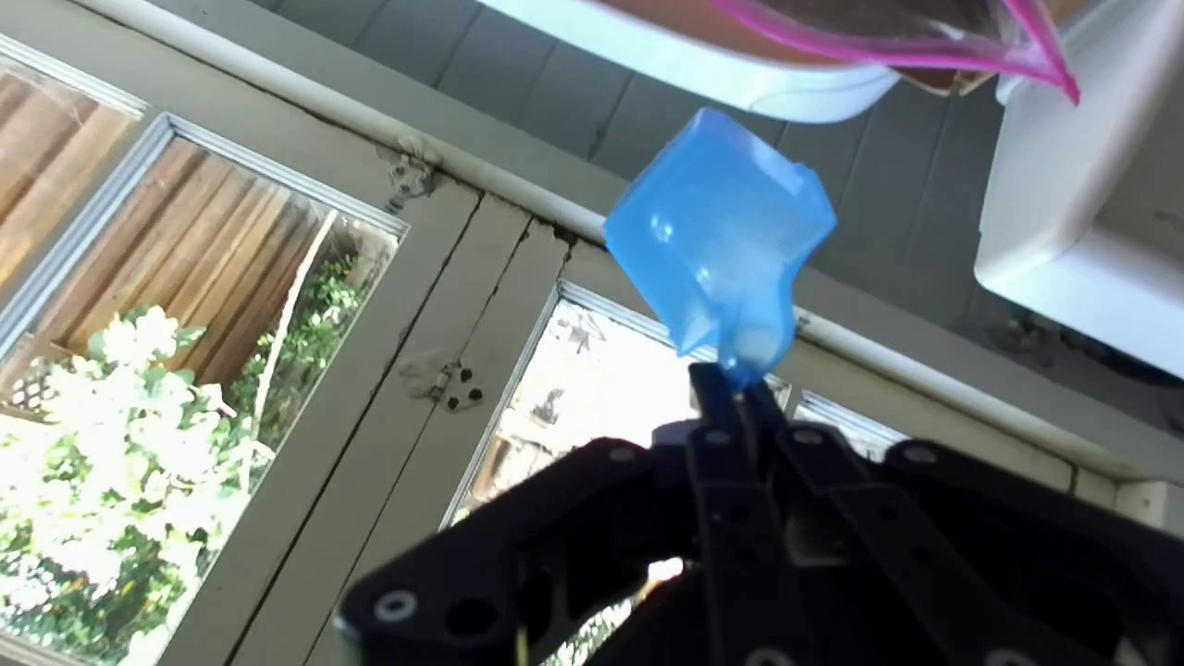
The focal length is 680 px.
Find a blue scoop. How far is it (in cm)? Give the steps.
Location: (721, 220)
Edge pixels: (668, 329), (781, 155)
Span in pixels = √((781 - 668)² + (329 - 155)²) = 207 px
Actual span ≈ 4.7 cm
Distance from the camera = focal length × actual span / span in pixels = 680 × 4.7 / 207 = 15.4 cm
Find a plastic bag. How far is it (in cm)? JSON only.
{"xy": [992, 35], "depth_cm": 26.1}
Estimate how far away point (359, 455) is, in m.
0.555
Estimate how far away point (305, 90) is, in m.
0.600
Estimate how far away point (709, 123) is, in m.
0.159
